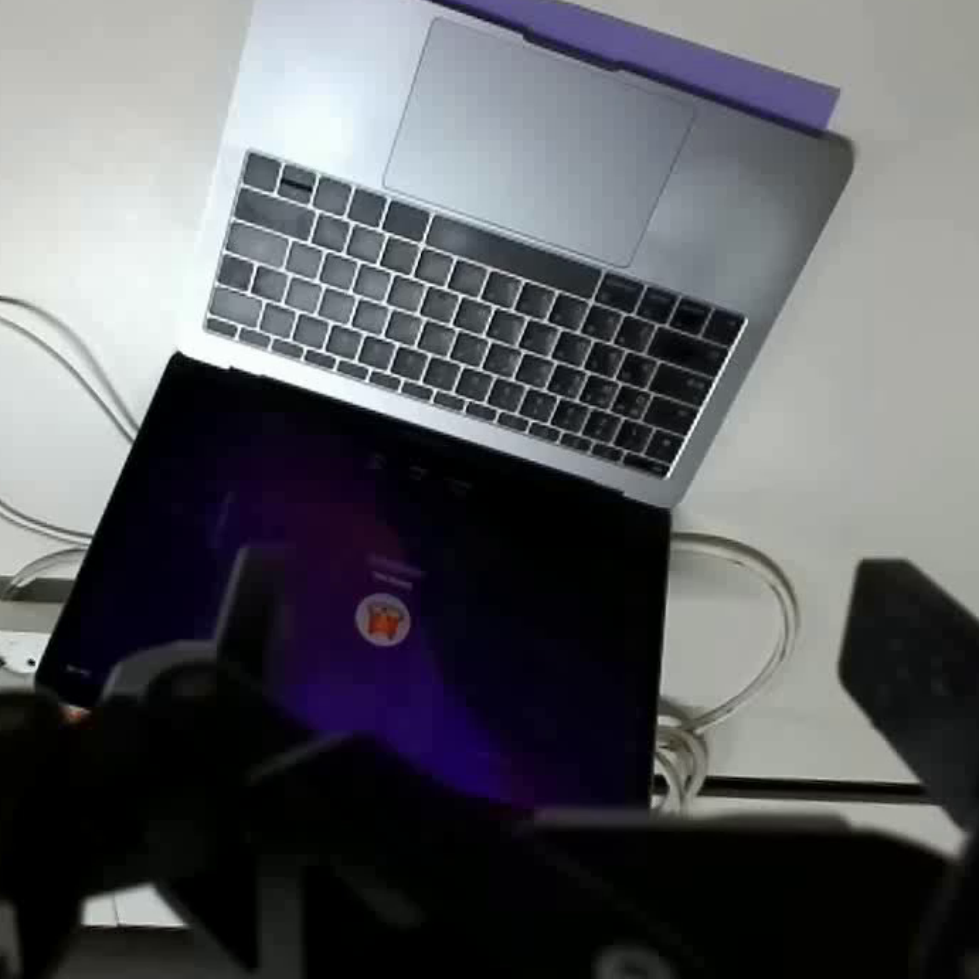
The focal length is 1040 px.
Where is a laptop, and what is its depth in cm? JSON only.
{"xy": [510, 230], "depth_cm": 53.5}
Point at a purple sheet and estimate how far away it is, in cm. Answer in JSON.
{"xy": [693, 67], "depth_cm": 50.2}
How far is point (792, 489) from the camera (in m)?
0.60
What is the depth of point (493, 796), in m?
0.50
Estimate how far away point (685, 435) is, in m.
0.58
